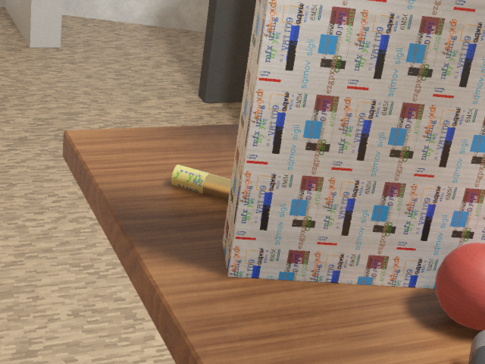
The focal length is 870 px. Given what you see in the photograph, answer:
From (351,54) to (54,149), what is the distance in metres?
2.343

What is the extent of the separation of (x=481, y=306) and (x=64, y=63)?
3.177m

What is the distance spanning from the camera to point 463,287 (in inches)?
23.22

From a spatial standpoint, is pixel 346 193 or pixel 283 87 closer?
pixel 283 87

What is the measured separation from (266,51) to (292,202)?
0.368ft

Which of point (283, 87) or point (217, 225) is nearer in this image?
point (283, 87)

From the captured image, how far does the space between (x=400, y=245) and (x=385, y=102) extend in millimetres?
113

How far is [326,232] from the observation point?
62.8 centimetres

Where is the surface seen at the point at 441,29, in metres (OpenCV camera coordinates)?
(0.129, -0.099, 0.569)

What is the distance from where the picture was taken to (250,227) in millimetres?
620

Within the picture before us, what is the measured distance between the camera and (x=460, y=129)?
602 mm

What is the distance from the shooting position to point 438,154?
1.998ft

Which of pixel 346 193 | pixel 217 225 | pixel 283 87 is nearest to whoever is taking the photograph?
pixel 283 87

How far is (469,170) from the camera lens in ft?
2.025

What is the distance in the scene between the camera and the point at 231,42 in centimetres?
330.2

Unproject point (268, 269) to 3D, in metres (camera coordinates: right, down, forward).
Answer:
(0.019, 0.064, 0.636)

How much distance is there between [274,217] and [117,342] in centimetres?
139.9

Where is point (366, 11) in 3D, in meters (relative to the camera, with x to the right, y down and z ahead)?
(0.079, -0.109, 0.559)

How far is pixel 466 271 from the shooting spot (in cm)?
59.2

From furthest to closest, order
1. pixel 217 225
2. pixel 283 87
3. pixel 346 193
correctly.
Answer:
1. pixel 217 225
2. pixel 346 193
3. pixel 283 87

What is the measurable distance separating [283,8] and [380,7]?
63 mm

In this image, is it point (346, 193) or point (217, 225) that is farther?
point (217, 225)

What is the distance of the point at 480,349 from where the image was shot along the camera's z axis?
54.5 centimetres
